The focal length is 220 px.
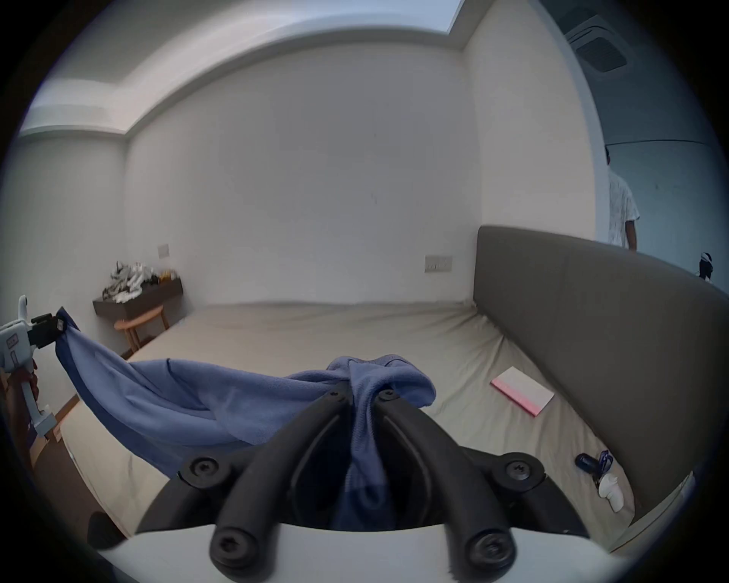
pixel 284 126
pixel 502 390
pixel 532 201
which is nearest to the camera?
pixel 502 390

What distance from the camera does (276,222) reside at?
1249 mm

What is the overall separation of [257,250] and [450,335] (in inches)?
50.17

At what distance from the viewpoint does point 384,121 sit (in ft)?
3.382

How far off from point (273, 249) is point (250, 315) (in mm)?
453

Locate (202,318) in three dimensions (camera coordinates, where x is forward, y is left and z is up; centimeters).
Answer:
(120.9, 111.5, -18.5)

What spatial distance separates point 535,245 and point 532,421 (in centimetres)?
64.2

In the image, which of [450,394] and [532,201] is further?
[532,201]

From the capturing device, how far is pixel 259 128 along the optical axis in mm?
1042

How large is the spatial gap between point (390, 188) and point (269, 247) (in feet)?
2.761

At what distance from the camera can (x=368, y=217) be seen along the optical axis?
1.229 metres

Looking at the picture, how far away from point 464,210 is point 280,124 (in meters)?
1.299

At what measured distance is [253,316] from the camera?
1231 millimetres

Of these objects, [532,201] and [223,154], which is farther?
[223,154]

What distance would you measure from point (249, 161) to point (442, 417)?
167.3cm

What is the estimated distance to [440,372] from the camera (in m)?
0.729

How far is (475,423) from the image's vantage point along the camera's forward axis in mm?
491

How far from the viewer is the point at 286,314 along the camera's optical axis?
4.075ft

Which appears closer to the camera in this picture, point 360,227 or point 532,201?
point 532,201

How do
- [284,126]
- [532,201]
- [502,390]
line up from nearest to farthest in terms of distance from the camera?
[502,390] → [532,201] → [284,126]

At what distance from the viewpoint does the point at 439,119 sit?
100.7 cm

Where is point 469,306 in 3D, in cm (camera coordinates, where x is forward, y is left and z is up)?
(127.0, -67.2, -9.4)

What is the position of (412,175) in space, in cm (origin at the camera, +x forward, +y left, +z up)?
(113.9, -28.4, 68.9)
